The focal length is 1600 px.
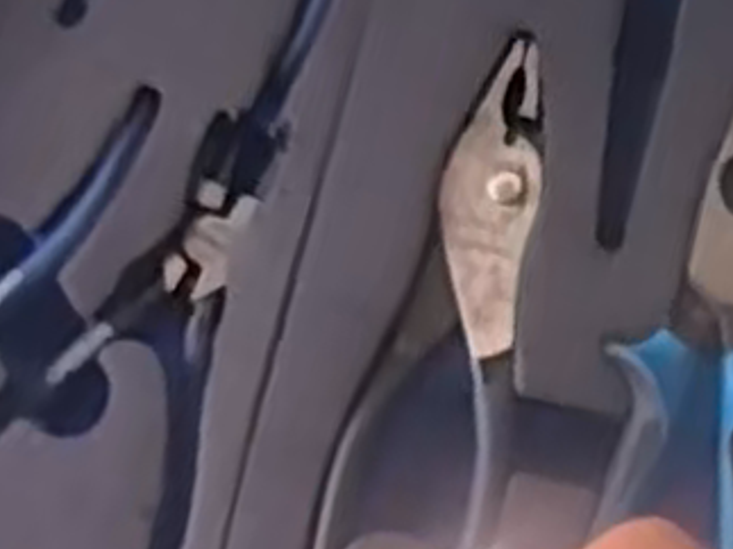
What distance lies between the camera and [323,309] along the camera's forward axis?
46.8cm

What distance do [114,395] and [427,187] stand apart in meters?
0.107

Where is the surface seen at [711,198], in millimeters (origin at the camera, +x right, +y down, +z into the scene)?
(101, -22, 460)

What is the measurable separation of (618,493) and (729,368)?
0.047m

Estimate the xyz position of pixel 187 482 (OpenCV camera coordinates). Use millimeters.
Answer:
(-49, 58, 462)

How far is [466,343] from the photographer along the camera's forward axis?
0.462 m

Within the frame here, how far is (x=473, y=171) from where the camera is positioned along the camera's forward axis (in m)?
0.473

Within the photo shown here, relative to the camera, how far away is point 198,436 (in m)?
0.464

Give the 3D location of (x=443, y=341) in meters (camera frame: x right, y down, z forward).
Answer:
(0.023, 0.019, 0.464)

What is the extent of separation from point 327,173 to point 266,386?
6.5cm

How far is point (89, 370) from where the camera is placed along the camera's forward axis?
1.564 ft

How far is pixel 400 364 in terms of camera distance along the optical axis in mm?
466

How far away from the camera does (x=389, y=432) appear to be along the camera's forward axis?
1.513ft

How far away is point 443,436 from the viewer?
0.457m

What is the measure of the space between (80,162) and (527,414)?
0.502ft

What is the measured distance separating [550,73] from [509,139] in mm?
23

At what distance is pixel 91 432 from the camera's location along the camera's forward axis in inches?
18.54

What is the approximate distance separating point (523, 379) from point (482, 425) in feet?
0.056
